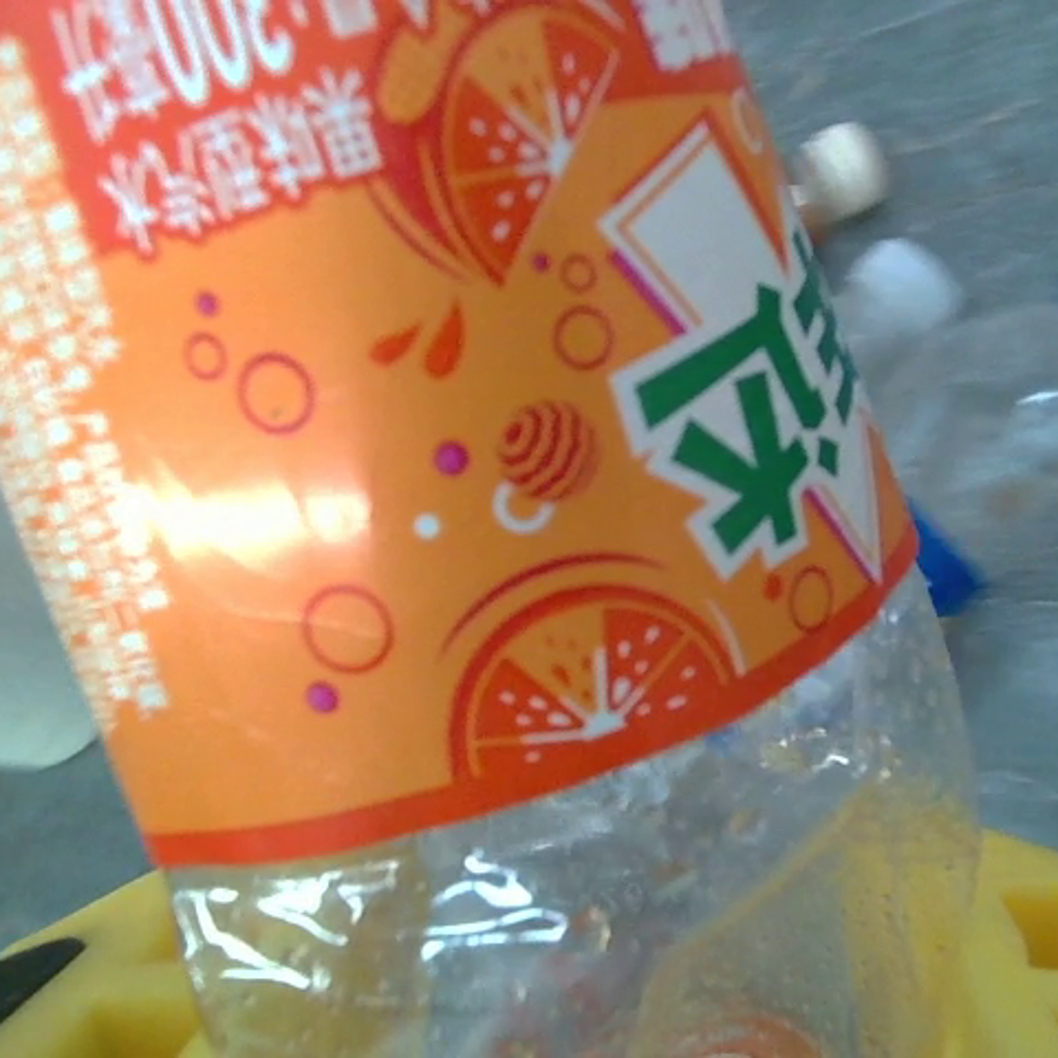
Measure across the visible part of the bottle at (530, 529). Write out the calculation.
Actual size ≈ 6.5 cm
Endpoints: (20, 529), (911, 529)
Size in pixels = 911 - 20 = 891 px
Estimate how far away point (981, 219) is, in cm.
30.3
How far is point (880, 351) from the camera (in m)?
0.259
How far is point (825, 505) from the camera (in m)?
0.064
